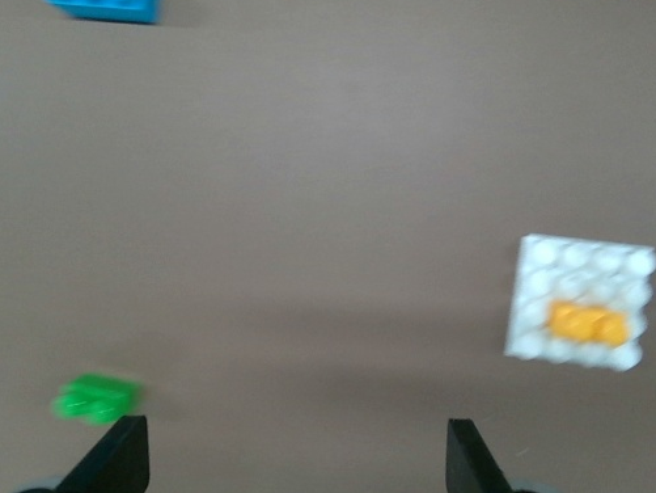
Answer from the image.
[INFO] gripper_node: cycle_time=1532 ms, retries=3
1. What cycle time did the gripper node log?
1532 ms
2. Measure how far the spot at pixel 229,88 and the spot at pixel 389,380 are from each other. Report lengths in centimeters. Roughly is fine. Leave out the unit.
35
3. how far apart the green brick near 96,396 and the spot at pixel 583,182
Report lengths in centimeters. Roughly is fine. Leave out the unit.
55
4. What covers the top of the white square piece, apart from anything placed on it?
Rows of round studs
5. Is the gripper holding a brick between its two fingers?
No, the space between them is empty.
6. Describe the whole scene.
A plain grey-brown surface holds a few toy building bricks, seen slightly blurred from above. A green brick is at the lower left, part of a blue one shows at the top left, and a white studded plate with a yellow-orange brick on it is at the right. Two black gripper fingers reach in from the bottom edge.
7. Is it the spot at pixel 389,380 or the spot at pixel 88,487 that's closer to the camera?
spot at pixel 88,487
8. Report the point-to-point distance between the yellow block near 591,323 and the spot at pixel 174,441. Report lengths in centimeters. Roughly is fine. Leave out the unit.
46
